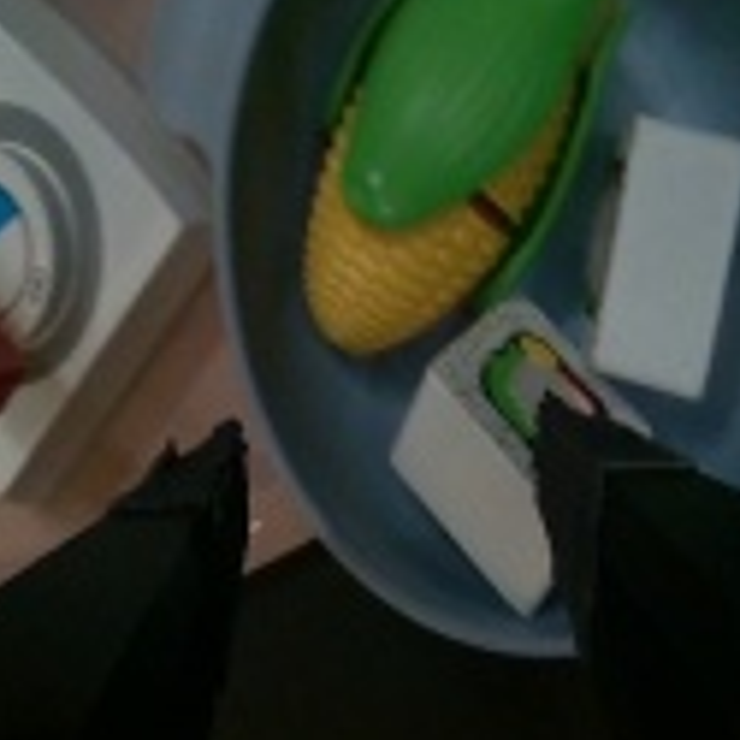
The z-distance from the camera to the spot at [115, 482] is 0.232 m.
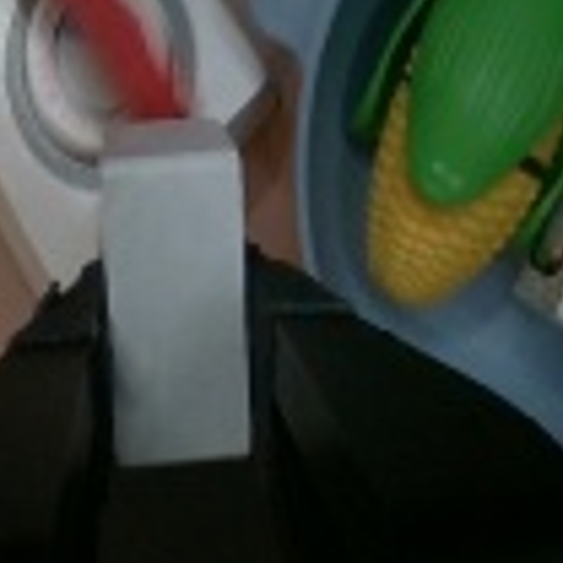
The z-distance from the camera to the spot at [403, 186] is 0.209 m.
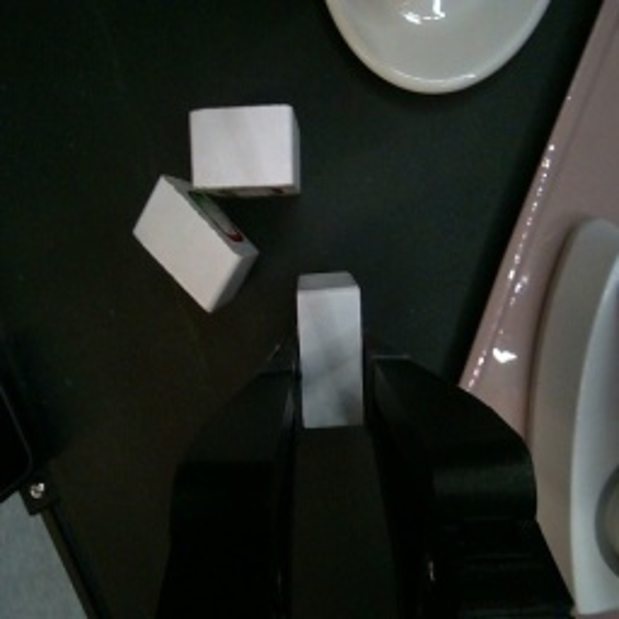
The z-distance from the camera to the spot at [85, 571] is 0.198 m.
